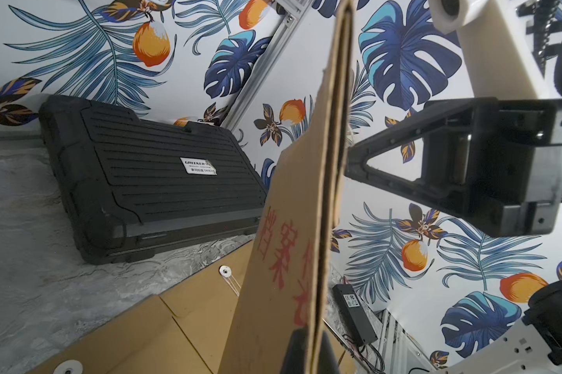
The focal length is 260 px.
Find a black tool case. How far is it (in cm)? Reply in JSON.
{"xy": [146, 201], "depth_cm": 39.9}
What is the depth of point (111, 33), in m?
0.43
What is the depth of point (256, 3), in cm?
61.3
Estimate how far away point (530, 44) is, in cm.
14.4
